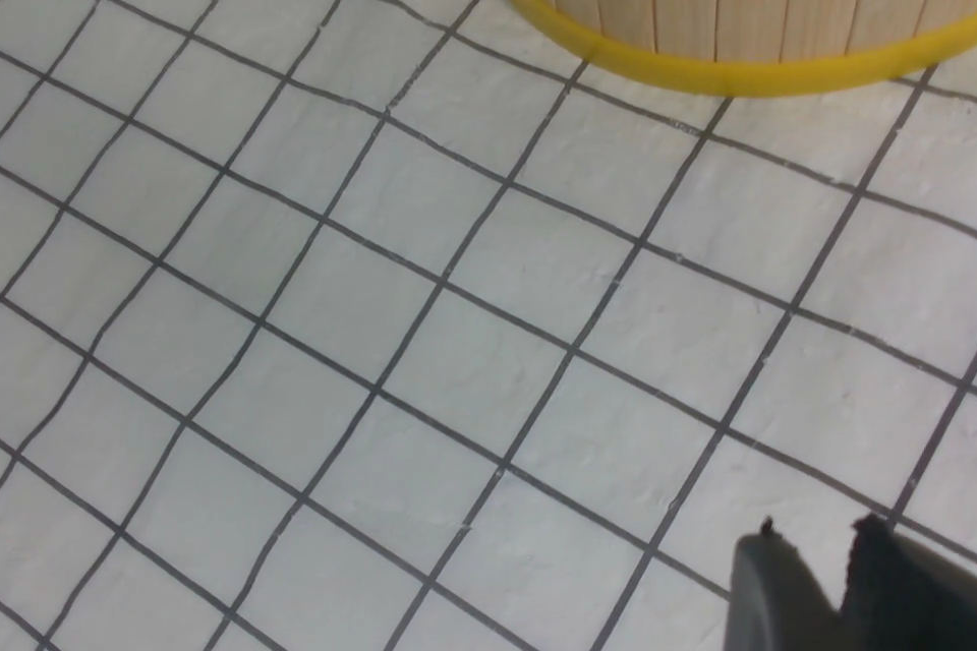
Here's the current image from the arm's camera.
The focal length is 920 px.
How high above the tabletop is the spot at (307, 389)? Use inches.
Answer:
Approximately 0.0 in
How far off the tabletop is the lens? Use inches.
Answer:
Approximately 10.3 in
